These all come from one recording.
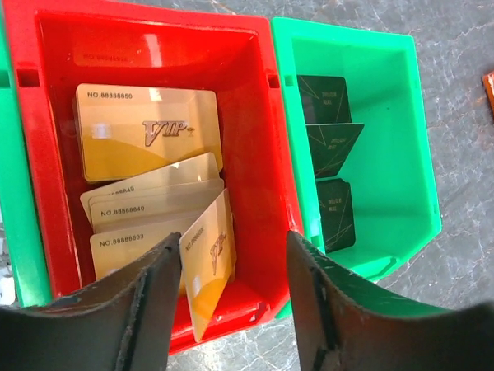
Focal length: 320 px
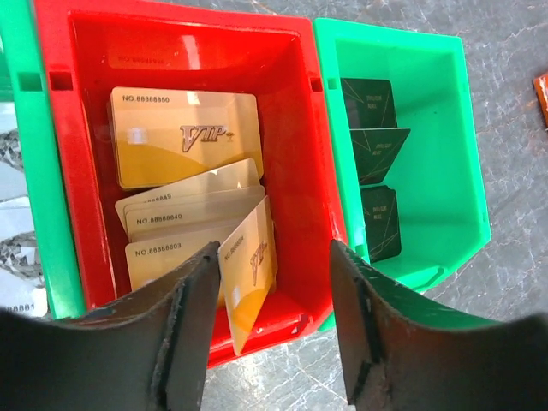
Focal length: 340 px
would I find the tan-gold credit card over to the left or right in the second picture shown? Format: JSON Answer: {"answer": "left"}
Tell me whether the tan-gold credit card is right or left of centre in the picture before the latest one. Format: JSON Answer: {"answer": "left"}
